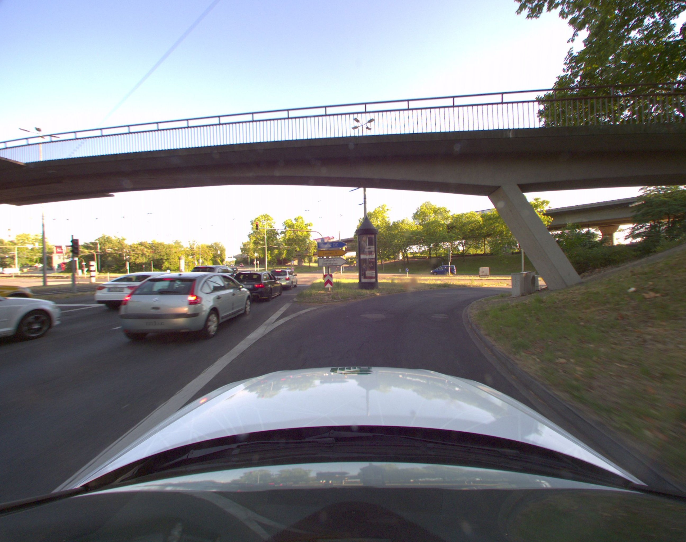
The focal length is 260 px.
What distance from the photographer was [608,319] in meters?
5.42

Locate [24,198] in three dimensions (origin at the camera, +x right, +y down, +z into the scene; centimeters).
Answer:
(-1995, -434, 1582)

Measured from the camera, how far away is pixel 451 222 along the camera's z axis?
71664 millimetres

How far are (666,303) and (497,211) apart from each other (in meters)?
6.31

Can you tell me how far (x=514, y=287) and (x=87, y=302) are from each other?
792 inches

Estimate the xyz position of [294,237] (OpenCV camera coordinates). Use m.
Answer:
(-15.65, -9.25, 75.61)

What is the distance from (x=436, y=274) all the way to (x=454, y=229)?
33162 millimetres

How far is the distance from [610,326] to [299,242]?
73353mm

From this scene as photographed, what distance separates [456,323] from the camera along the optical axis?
780 centimetres

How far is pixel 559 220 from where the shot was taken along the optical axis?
210 feet

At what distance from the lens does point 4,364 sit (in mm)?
4367

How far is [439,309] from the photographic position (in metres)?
10.6

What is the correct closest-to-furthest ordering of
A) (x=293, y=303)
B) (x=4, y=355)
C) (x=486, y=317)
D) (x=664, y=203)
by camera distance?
(x=4, y=355) → (x=486, y=317) → (x=293, y=303) → (x=664, y=203)

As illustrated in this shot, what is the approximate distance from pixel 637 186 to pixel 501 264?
57.9 metres

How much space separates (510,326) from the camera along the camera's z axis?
5.97 m

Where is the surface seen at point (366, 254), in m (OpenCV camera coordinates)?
(1.36, -1.08, 18.73)

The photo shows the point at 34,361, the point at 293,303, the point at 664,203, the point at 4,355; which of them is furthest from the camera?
the point at 664,203

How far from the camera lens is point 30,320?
18.4 feet

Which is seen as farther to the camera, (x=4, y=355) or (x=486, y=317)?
(x=486, y=317)

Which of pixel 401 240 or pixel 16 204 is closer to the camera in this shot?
pixel 16 204

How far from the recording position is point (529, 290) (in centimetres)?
1285

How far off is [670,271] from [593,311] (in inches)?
98.3

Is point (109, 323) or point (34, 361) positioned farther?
point (109, 323)
